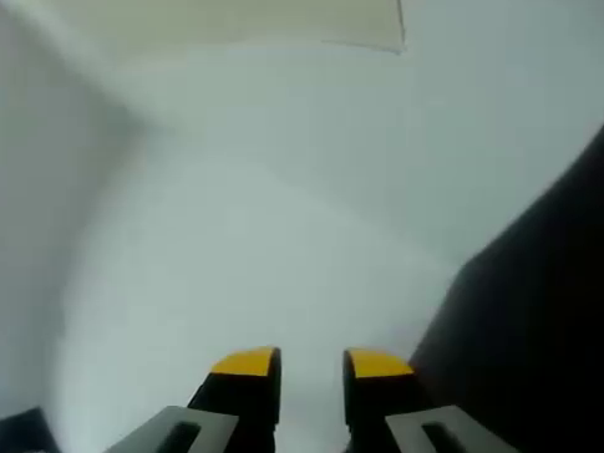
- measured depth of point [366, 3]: 121 mm
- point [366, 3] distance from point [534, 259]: 230 mm
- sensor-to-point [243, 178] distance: 833 mm
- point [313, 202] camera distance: 725 mm
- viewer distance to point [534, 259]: 152 mm
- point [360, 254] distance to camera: 641 mm
